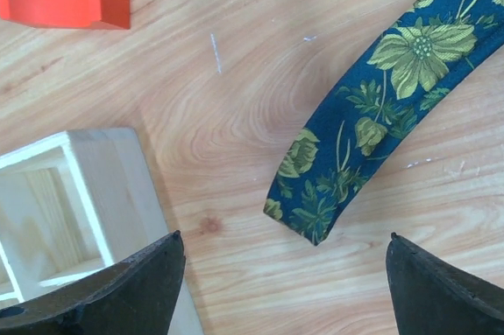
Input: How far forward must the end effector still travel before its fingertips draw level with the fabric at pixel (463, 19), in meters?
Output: Around 0.089 m
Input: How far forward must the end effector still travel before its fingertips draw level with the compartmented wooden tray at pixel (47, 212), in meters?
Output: Around 0.073 m
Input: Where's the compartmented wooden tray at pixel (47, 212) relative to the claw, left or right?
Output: Left
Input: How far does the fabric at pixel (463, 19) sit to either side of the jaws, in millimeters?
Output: 80 mm right
